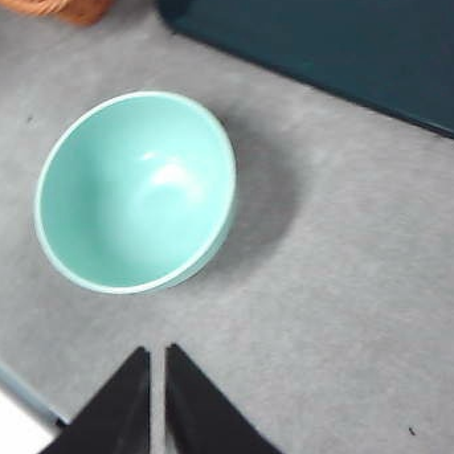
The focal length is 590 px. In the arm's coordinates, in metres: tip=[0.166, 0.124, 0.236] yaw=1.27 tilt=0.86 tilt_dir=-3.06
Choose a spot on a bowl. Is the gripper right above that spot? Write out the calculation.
Bowl: at (136, 192)
Going straight down, the gripper lands at: (319, 438)
Offset right in the picture ≈ -0.098 m
Offset up in the picture ≈ 0.149 m
Picture right, in the arm's axes = (cos(yaw), sin(yaw)) = (cos(1.27), sin(1.27)) = (0.296, 0.955)
Picture up, in the arm's axes = (-sin(yaw), cos(yaw)) = (-0.955, 0.296)
Move = offset right * picture right + offset up * picture up = -0.098 * (0.296, 0.955) + 0.149 * (-0.955, 0.296) = (-0.171, -0.049) m
Target = tip + move = (0.166, 0.124) + (-0.171, -0.049) = (-0.005, 0.075) m
Distance to move = sqrt((-0.171)^2 + (-0.049)^2) = 0.178 m
Lined up (within 0.02 m)? 0.178 >= 0.02, so no
